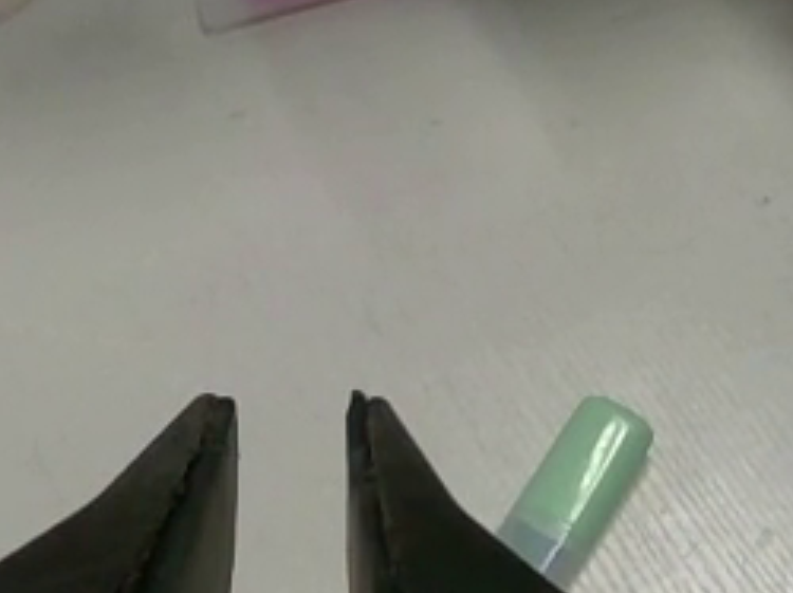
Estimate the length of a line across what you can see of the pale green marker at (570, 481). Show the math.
Actual span: about 2.5 cm
Opposite edges: (543, 464), (617, 512)
Span in the image = sqrt((617 - 543)^2 + (512 - 464)^2) = 88 px
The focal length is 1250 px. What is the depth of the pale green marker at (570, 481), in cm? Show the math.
Depth = focal length * actual span / span in the image = 1250 * 2.5 / 88 = 35.5 cm
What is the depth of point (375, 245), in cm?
42.4
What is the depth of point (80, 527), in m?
0.101
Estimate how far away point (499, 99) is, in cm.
44.5
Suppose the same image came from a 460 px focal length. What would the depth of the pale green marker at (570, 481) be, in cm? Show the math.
Depth = focal length * actual span / span in the image = 460 * 2.5 / 88 = 13.1 cm
